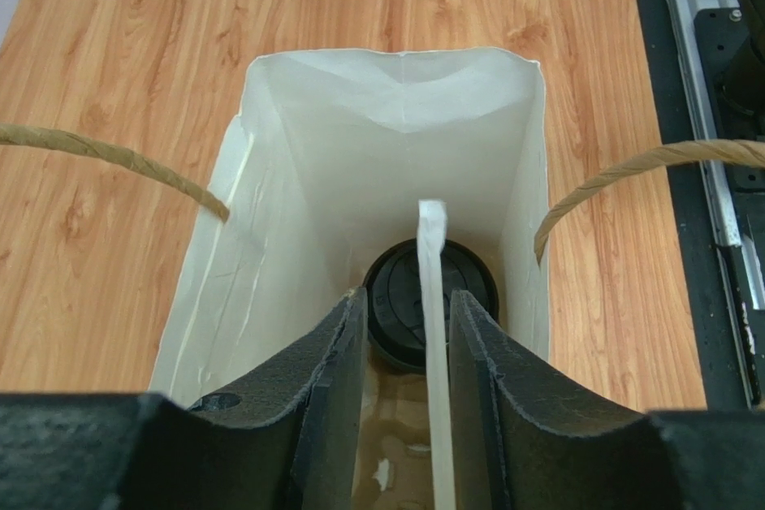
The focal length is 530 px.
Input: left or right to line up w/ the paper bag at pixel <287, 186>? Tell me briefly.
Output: My answer: left.
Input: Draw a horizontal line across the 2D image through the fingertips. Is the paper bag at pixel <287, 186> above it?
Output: Yes.
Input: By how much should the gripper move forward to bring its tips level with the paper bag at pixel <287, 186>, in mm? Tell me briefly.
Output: Roughly 98 mm.
